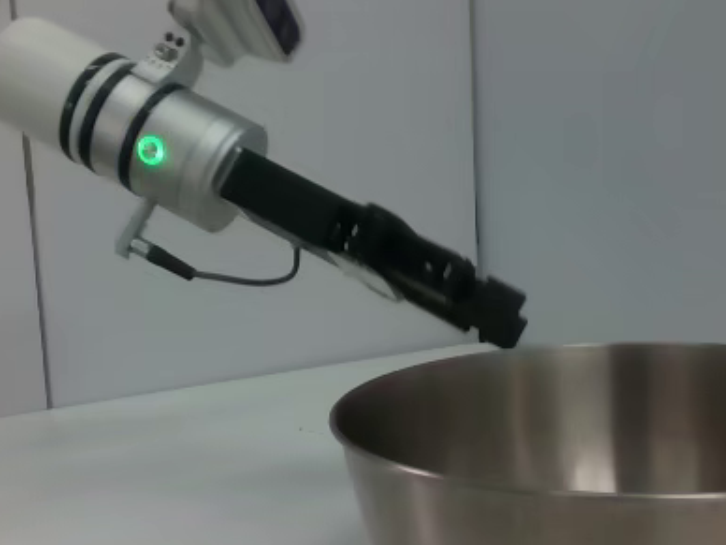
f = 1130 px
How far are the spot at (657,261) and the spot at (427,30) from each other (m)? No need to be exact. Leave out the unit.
0.28

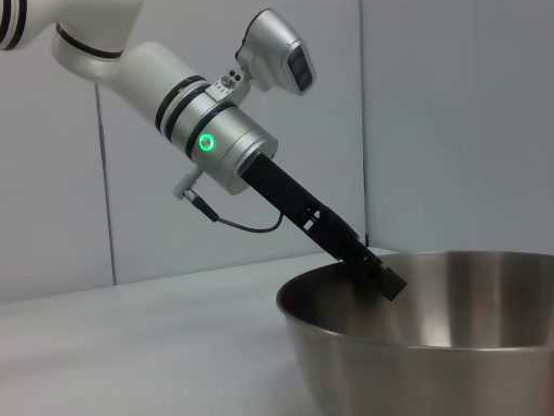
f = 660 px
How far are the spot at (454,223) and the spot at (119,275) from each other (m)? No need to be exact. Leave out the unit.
0.43

